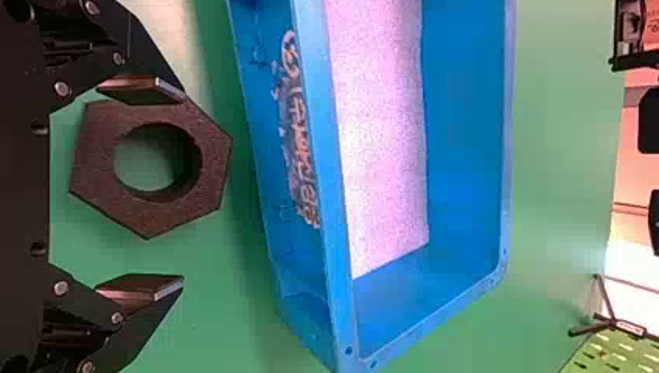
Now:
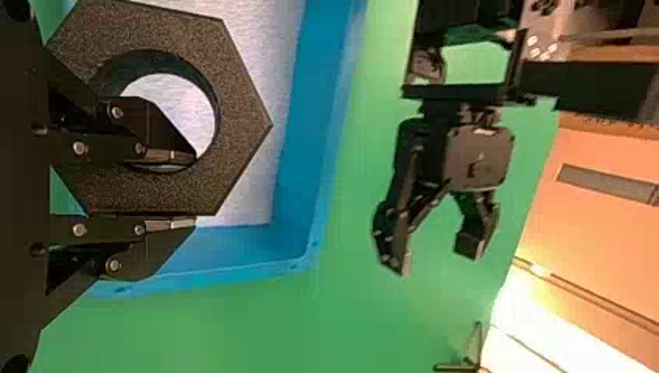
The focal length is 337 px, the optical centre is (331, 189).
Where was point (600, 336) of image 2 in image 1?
out of view
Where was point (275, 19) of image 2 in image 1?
[403, 32]
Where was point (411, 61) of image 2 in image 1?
[621, 27]
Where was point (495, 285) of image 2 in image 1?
[599, 238]
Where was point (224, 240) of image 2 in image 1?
[410, 274]
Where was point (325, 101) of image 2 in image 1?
[490, 102]
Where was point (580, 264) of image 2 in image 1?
[641, 187]
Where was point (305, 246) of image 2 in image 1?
[497, 256]
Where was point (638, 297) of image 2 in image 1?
out of view
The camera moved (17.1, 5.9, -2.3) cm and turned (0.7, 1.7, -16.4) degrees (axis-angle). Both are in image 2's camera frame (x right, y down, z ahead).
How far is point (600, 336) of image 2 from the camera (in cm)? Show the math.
Same point in image 1: out of view, so can't triangulate
Depth by eye ≈ 189.1 cm
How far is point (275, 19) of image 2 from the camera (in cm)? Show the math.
Same point in image 1: (403, 32)
Lens distortion: small
Corrected for the turn = (403, 32) rotated by (-0.7, -1.7, 16.4) degrees = (433, 63)
Parallax in x = 433 - 275 = 158 px
Pixels from centre = 433 - 331 = 102 px
Depth = (focal length × move right - pixels from centre × move ahead) / parallax = (337 × 17.1 - 102 × (-2.3)) / 158 = (5762.7 - (-234.6)) / 158 = 5997.3 / 158 = 38.0 cm
